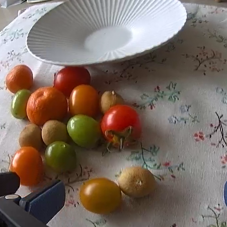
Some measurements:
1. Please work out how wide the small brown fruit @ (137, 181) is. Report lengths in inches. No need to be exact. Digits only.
1
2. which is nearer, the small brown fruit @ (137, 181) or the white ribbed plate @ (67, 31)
small brown fruit
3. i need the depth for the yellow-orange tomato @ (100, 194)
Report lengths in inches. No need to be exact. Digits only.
7
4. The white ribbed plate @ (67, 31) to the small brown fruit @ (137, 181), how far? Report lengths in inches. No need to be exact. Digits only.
10
